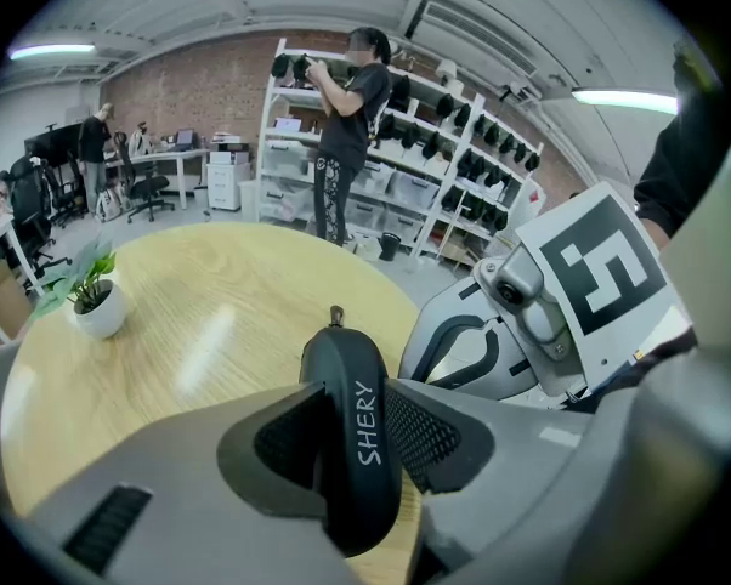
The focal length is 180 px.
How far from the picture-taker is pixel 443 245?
2182 mm

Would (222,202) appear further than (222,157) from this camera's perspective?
Yes

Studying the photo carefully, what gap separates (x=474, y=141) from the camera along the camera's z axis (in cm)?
150.5

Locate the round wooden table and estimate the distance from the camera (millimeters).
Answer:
(199, 329), 147 millimeters

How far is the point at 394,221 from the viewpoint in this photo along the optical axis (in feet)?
6.638

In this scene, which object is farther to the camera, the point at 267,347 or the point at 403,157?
the point at 403,157

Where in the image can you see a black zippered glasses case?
[345,375]

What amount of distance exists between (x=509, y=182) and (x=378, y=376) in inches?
109.21

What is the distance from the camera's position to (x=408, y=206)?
1.908 m

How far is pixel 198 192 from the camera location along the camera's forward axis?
5.655 feet

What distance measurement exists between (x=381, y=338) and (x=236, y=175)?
103.28 inches

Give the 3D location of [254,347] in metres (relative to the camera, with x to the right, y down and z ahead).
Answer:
(-0.109, 0.055, 0.159)

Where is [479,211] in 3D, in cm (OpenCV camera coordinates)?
(137.6, -96.6, 192.7)

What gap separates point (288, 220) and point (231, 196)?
3.125ft

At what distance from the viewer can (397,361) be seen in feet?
0.675

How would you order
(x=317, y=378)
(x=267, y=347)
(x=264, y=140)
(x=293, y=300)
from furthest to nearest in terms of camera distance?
1. (x=264, y=140)
2. (x=293, y=300)
3. (x=267, y=347)
4. (x=317, y=378)

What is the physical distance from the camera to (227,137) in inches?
55.77

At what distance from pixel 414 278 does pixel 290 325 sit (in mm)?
1810

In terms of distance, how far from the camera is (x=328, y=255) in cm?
31.8
